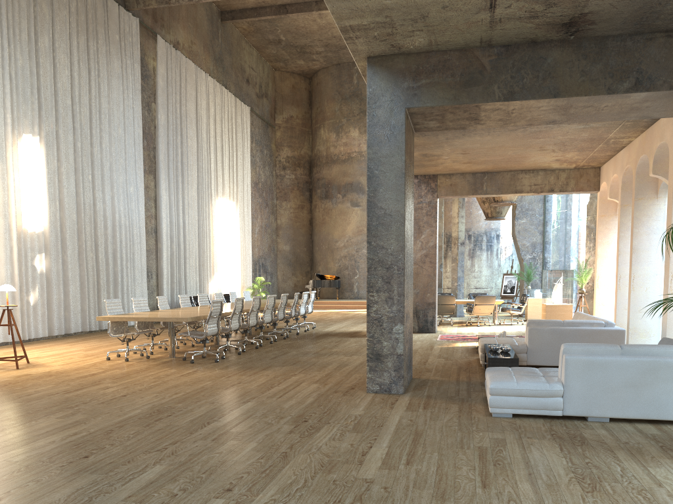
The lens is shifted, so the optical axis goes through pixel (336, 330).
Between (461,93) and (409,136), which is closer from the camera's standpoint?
(461,93)

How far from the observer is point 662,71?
5.90m

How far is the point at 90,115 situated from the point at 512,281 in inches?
626

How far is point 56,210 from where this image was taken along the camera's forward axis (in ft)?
43.1

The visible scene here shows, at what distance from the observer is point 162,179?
58.1 feet

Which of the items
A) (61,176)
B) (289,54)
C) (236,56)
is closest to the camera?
(61,176)

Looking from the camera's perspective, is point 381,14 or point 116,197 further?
point 116,197

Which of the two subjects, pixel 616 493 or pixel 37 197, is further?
pixel 37 197

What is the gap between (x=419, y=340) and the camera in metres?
12.5

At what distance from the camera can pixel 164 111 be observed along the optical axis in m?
17.8

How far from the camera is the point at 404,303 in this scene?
21.9 feet

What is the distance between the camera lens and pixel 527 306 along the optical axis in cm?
1804

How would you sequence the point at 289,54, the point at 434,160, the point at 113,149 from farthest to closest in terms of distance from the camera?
1. the point at 289,54
2. the point at 113,149
3. the point at 434,160

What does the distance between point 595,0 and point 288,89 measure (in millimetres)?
25558

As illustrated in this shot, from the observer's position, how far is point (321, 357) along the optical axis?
32.7 ft

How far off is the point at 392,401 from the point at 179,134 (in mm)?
15254

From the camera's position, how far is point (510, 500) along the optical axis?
3525mm

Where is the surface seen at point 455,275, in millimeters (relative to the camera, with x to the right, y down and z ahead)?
(4110, -1875, 20012)

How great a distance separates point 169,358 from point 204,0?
35.7 feet

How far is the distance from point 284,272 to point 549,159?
18544mm

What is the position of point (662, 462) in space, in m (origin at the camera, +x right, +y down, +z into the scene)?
(2.39, 0.97, 4.22)

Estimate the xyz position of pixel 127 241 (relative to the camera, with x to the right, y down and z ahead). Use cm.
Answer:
(-573, -243, 1587)

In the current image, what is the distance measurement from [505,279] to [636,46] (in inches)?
686
